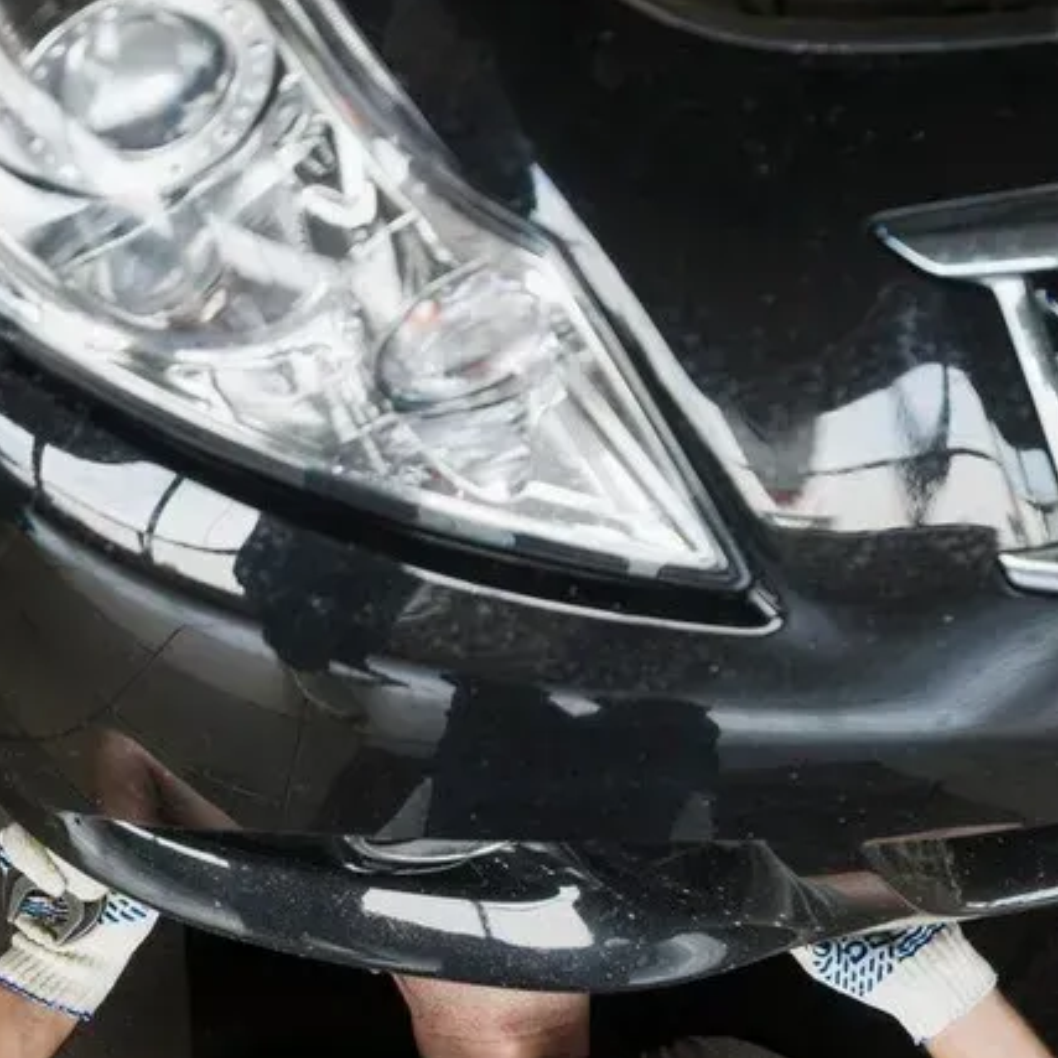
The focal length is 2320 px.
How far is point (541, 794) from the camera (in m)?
1.05
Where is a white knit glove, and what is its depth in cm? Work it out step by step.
Pixel: (63, 930)
Endpoints: (8, 826), (102, 1002)
Apparent size = sqrt((102 - 8)^2 + (1002 - 826)^2) = 200 px
Real size: about 12.9 cm
Depth = focal length * real size / apparent size = 2320 * 12.9 / 200 = 149.6 cm
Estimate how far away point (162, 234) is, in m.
0.95
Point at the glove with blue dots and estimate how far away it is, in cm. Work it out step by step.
Pixel: (905, 974)
Endpoints: (794, 955), (994, 987)
Apparent size = sqrt((994 - 794)^2 + (987 - 955)^2) = 203 px
Real size: about 13.5 cm
Depth = focal length * real size / apparent size = 2320 * 13.5 / 203 = 154.3 cm
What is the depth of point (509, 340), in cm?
96.0
